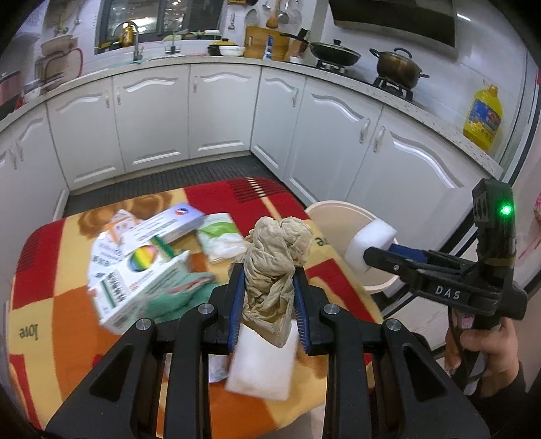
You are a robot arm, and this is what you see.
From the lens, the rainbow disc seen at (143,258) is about 17.6 cm away.
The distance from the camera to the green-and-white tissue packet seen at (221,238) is 27.0 cm.
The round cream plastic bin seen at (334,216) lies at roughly 54.4 cm from the camera.
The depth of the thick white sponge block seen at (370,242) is 19.0 cm.
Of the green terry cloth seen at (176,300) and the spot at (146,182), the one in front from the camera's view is the green terry cloth seen at (176,300).
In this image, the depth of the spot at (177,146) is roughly 120.3 cm.
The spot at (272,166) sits 131.0 cm from the camera.
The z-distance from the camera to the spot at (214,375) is 15.2 cm.
